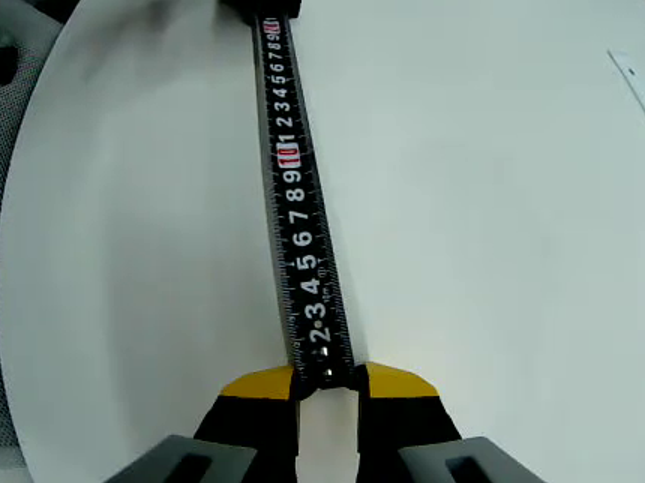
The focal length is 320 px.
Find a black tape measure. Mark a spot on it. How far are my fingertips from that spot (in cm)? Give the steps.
Where the fingertips would meet: at (340, 351), depth ≈ 12.5 cm
Black tape measure: at (306, 276), depth ≈ 11.8 cm
Forward = object depth − fingertip depth = 11.8 − 12.5 = -0.7 cm
Right of the fingertips ≈ -1.3 cm
Down from the fingertips ≈ -3.5 cm
Straight-line distance = √(forward² + right² + down²) = √((-0.7)² + (-1.3)² + (-3.5)²) = 3.8 cm
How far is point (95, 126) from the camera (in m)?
0.17
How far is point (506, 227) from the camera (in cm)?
14.9
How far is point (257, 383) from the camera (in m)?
0.09
